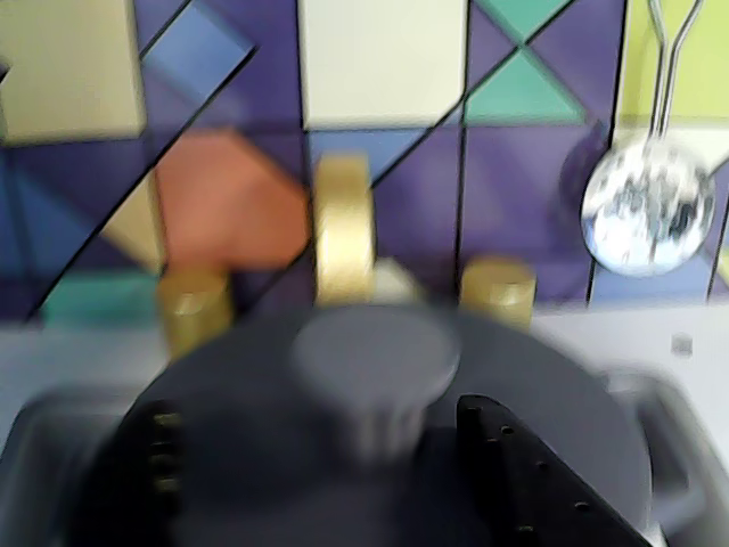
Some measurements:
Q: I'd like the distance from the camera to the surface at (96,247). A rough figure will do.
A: 12 in
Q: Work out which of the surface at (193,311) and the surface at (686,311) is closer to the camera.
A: The surface at (193,311)
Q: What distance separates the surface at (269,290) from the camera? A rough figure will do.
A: 12 in
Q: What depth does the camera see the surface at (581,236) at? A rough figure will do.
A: 12 in
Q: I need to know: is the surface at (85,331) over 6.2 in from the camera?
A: Yes
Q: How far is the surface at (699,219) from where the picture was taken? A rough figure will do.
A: 11 in
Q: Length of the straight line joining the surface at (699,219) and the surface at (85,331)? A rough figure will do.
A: 10 in
